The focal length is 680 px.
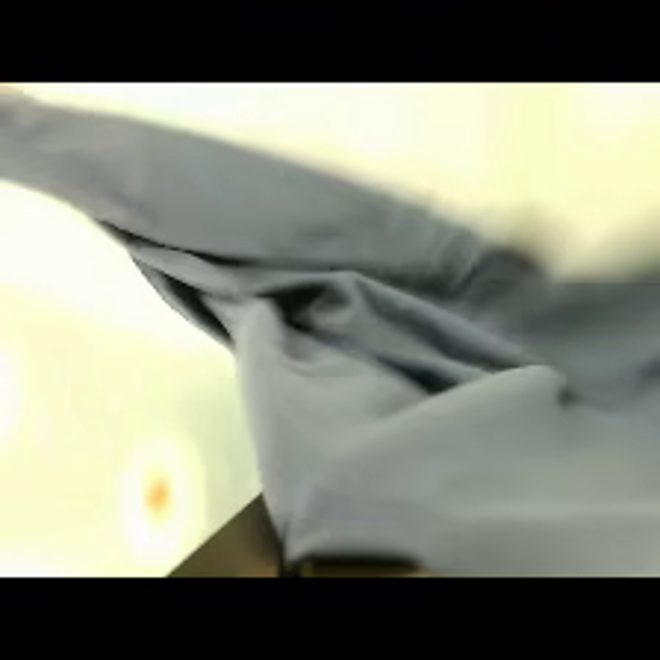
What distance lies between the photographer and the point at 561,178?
0.387m

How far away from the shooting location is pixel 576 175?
0.382 meters

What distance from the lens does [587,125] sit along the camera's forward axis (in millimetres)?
375

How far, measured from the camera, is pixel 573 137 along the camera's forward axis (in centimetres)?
38.0
